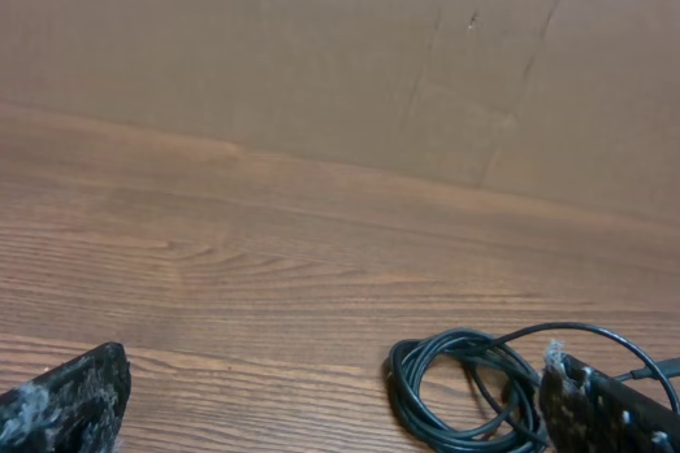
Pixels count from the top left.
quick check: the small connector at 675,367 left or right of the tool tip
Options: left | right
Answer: right
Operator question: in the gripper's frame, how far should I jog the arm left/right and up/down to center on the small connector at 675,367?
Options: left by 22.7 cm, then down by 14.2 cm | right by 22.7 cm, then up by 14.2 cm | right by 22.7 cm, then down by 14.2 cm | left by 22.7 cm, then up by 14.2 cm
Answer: right by 22.7 cm, then down by 14.2 cm
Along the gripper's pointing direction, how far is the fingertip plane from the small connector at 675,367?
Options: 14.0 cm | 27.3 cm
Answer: 14.0 cm
